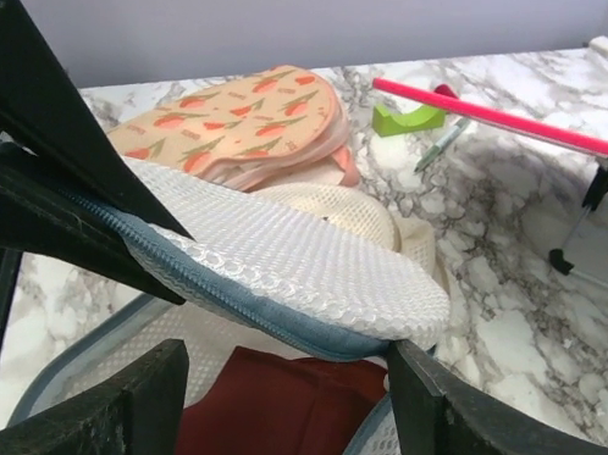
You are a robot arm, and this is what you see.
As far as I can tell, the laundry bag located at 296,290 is 12.5 centimetres from the camera.
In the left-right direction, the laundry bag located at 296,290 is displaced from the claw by 0.4 centimetres to the right.
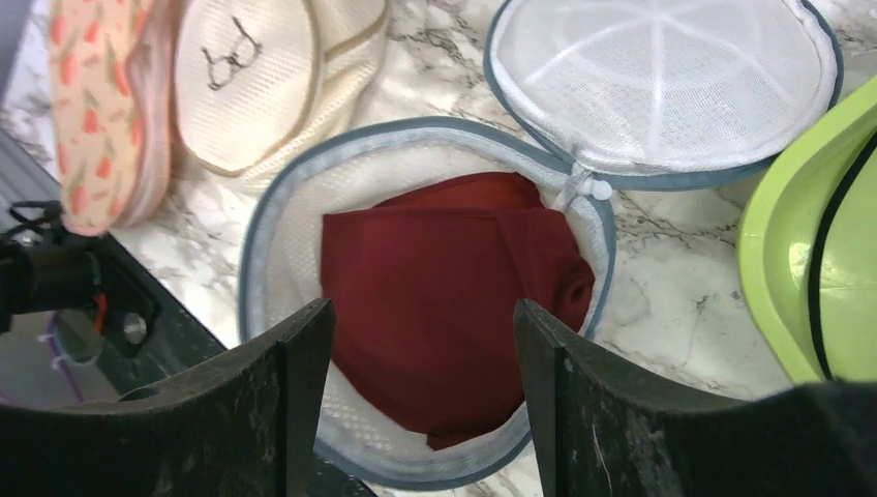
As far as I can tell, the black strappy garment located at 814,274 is 22.7 centimetres from the camera.
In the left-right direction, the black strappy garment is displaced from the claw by 19.8 centimetres to the right.
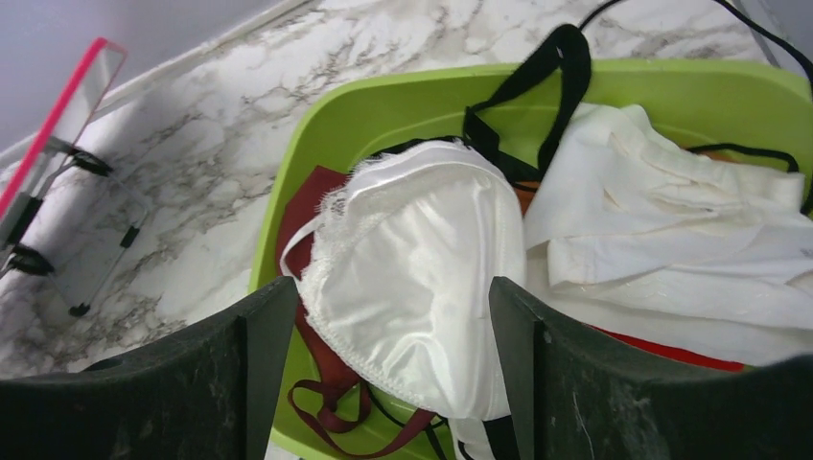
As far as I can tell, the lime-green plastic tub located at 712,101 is 25.2 centimetres from the camera.
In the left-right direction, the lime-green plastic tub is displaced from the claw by 19.5 centimetres to the right.
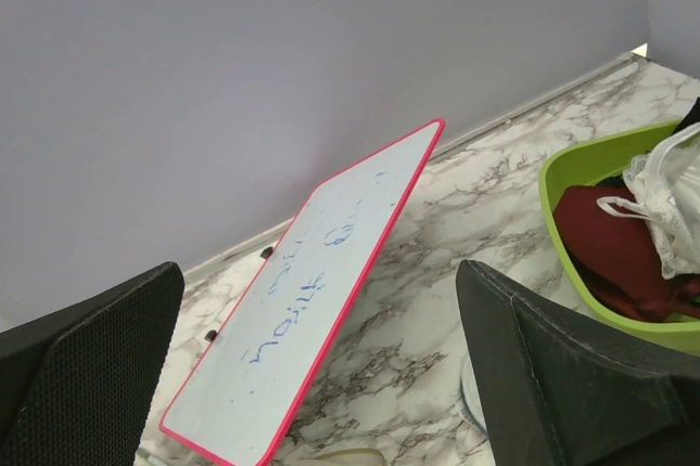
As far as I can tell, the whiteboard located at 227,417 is 43.1 centimetres from the camera.
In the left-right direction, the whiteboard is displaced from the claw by 9.8 centimetres to the left.
